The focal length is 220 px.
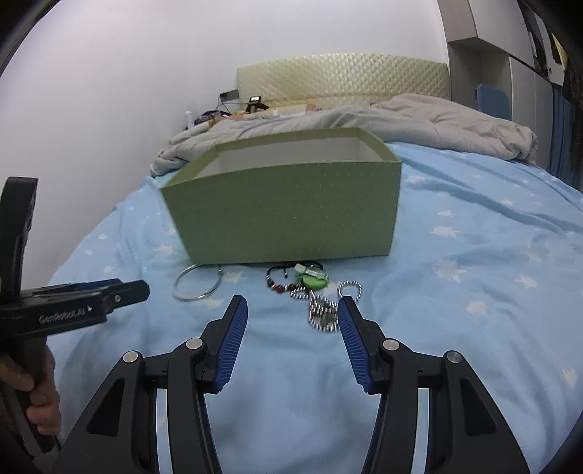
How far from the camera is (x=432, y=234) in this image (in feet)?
0.797

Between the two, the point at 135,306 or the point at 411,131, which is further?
the point at 411,131

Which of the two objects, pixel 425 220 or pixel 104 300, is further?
pixel 425 220

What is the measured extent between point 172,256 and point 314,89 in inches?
64.58

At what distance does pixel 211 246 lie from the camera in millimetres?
240

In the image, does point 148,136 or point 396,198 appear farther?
point 148,136

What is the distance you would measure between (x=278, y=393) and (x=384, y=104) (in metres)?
1.370

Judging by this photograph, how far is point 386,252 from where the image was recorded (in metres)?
0.228

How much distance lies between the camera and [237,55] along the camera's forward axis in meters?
1.316

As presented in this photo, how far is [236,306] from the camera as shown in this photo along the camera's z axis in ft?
0.339

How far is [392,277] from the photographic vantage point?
0.199m

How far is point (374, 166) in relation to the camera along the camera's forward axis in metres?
0.173

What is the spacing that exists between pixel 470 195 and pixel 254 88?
1707 millimetres

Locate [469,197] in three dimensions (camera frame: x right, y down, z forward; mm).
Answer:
(313, -79, 289)

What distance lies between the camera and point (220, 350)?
0.074 meters

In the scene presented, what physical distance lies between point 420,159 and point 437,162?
4.6 cm

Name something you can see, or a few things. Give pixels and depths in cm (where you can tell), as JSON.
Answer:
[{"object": "dark beaded bracelet", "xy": [281, 286]}, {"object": "silver ball chain", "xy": [323, 312]}, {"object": "green pendant", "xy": [315, 282], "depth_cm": 21.4}]

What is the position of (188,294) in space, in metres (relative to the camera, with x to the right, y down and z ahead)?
(-0.110, 0.057, 0.225)
